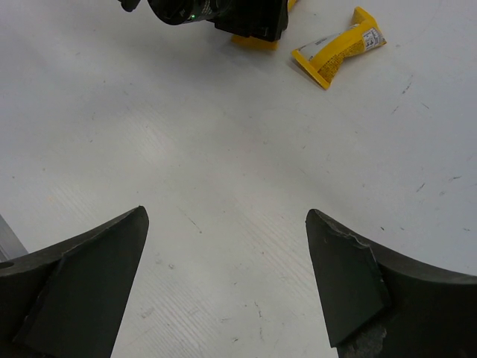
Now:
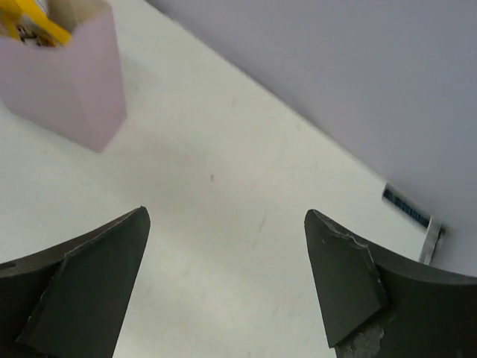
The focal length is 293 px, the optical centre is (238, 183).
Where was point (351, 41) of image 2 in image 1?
out of view
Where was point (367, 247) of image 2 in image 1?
on the gripper
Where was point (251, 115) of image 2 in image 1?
out of view
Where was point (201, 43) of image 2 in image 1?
out of view
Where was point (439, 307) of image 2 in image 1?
on the gripper
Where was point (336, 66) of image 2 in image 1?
out of view
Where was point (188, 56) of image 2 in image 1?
out of view
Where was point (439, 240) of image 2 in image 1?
out of view
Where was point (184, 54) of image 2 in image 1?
out of view
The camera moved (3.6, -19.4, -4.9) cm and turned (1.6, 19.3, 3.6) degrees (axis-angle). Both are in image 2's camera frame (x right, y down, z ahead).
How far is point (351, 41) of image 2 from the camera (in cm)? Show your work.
In image 1: out of view, so can't triangulate
Estimated depth ≈ 41.6 cm
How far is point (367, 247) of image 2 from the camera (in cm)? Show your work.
In image 1: it moves with the camera, so can't triangulate
Estimated depth ≈ 9.3 cm
